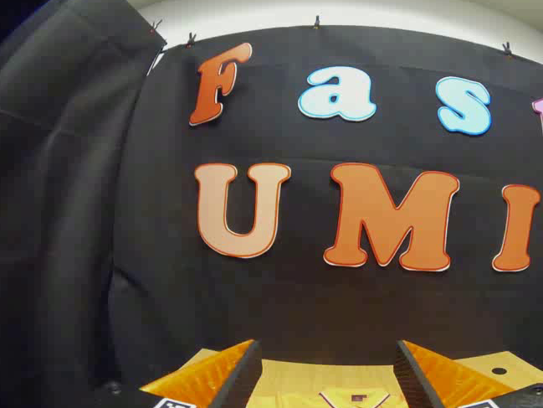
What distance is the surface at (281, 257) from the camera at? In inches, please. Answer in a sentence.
The distance from the camera to the surface at (281, 257) is 30.4 inches.
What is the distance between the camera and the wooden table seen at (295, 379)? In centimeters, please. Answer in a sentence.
In this image, the depth of the wooden table seen at (295, 379) is roughly 62.4 centimeters.
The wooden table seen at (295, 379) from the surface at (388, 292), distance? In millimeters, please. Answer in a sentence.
As the crow flies, the wooden table seen at (295, 379) to the surface at (388, 292) is 413 millimeters.
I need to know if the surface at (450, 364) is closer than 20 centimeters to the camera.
yes
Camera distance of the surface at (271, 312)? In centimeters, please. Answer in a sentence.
Seen from the camera, the surface at (271, 312) lies at a depth of 77.4 centimeters.
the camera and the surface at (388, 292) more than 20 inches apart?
yes
